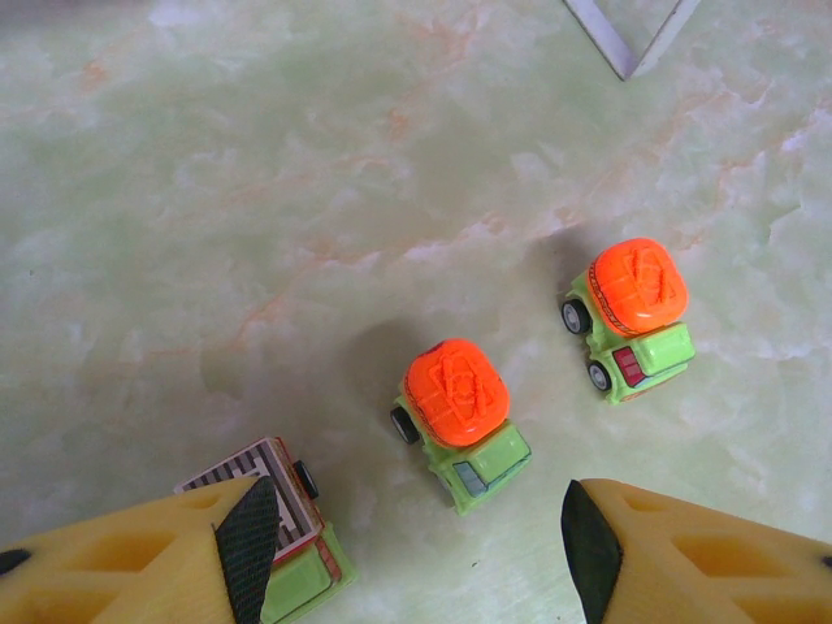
If a depth map placed the striped-topped car at (294, 499) at the distance where the white shelf leg at (607, 38) really is, would the mapped distance for the striped-topped car at (294, 499) be too high or too low?
(A) too low
(B) too high
Answer: B
If a flash went off at the camera, which object would its light reach first, the white shelf leg at (607, 38) or the striped-topped car at (294, 499)?
(A) the white shelf leg
(B) the striped-topped car
Answer: B
Sliding the white shelf leg at (607, 38) straight sideways out of the frame, which way is the longer trip, left or right?
(A) left
(B) right
Answer: A
If y counts upward from the bottom of the image, does max(y of the striped-topped car at (294, 499), y of the white shelf leg at (607, 38)) equal the y of the striped-topped car at (294, 499)?
(A) yes
(B) no
Answer: B
Between the white shelf leg at (607, 38) and the image centre, which has the smaller pixel x-coordinate, the centre or the object?
(A) the centre
(B) the object
Answer: A
